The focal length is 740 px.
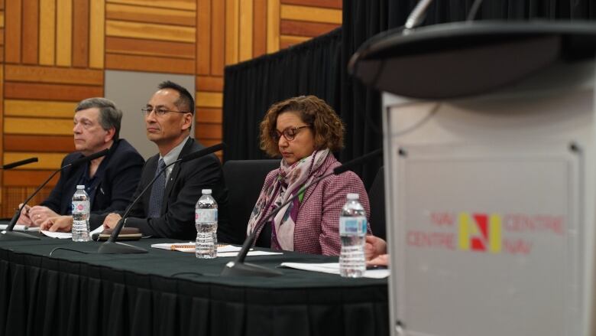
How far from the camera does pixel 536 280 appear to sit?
1.04 m

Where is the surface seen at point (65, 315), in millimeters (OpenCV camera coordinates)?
(-670, 425, 2141)

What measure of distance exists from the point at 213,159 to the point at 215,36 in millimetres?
4143

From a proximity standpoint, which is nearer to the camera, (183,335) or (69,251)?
(183,335)

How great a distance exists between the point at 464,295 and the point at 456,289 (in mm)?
16

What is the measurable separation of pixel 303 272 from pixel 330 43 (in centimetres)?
391

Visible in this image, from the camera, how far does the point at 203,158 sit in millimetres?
3426

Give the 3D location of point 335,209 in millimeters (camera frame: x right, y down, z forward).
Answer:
(144, 157, 2828)

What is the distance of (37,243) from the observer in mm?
2826

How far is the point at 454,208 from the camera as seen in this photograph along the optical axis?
1.12 metres

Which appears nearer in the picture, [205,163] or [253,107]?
[205,163]

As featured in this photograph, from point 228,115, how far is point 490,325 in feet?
20.7

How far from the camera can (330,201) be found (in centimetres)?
284

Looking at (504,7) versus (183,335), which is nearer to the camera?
(183,335)

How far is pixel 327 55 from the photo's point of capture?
5594 mm

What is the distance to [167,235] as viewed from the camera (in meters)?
3.23

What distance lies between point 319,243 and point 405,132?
174 centimetres

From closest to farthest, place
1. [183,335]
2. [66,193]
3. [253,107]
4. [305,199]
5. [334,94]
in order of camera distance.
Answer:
[183,335], [305,199], [66,193], [334,94], [253,107]

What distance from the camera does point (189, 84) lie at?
23.9 ft

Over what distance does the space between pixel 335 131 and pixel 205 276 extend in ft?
4.83

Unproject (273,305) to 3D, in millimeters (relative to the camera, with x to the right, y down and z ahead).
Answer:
(-51, 281, 1521)

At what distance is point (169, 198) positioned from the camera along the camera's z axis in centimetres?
341

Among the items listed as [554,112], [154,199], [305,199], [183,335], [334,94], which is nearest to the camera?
[554,112]
